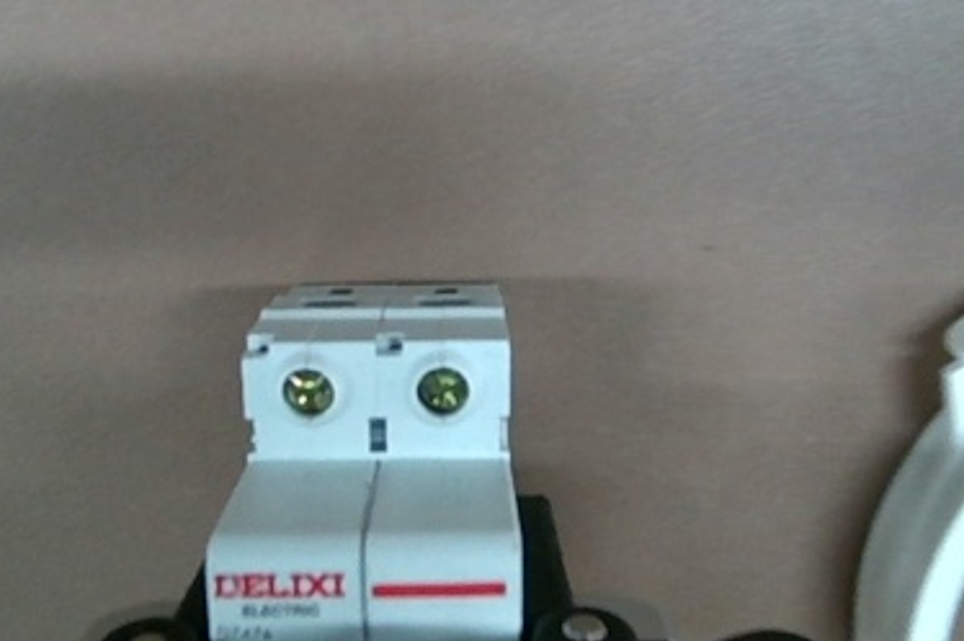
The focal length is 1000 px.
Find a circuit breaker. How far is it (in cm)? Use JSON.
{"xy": [364, 552], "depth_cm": 11.9}
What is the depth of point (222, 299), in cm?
17.2
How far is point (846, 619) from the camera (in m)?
0.179
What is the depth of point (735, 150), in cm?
16.8
